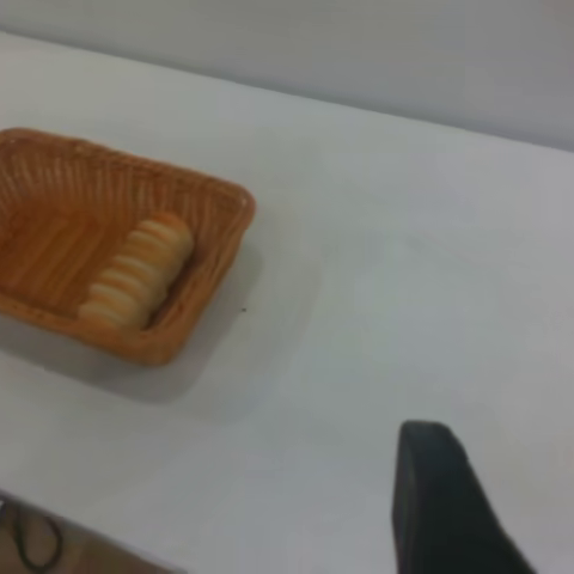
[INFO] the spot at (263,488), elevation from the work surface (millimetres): 0
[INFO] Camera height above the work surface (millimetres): 556
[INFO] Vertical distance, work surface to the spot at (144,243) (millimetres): 69
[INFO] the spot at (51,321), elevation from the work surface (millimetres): 79
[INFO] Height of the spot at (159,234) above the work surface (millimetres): 65
